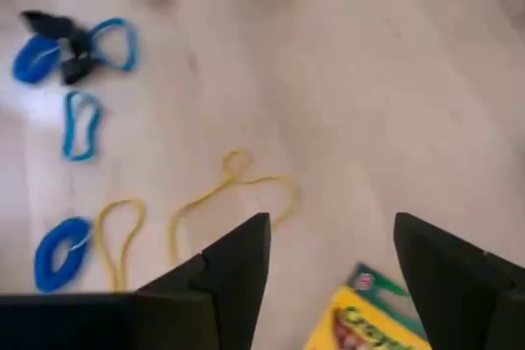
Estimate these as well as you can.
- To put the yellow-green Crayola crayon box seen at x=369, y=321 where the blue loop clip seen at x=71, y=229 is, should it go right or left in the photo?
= left
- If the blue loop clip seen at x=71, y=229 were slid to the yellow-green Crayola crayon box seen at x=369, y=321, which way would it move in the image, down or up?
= down
